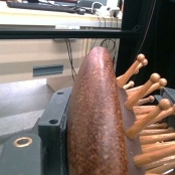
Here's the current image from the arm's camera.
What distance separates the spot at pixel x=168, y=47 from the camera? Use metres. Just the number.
1.359
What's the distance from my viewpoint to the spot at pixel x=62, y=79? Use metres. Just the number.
1.785
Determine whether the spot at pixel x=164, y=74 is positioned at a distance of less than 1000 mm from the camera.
No.
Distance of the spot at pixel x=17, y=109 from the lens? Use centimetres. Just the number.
167.7
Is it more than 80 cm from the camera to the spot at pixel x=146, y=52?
Yes.
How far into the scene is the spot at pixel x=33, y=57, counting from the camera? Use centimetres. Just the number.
137.5
